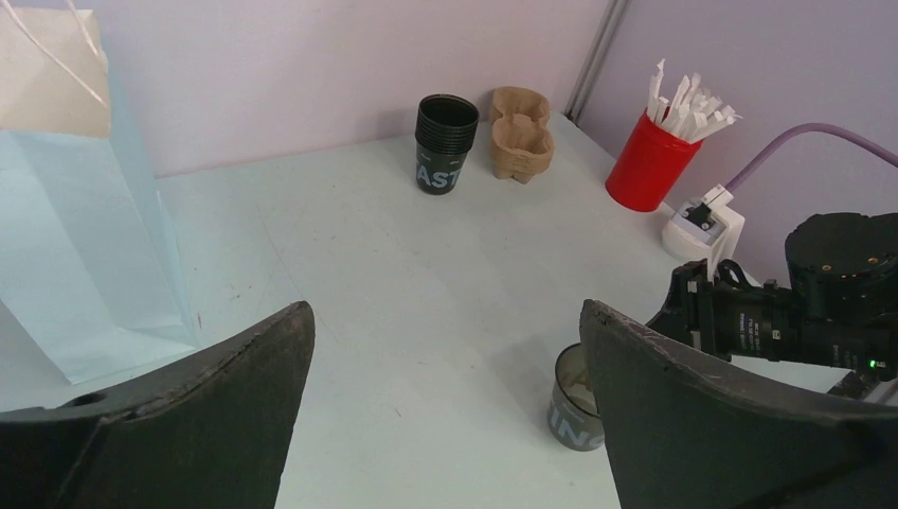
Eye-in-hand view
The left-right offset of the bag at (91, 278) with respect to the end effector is 29.7 centimetres to the left.
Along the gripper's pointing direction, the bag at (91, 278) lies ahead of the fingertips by 14.4 centimetres.
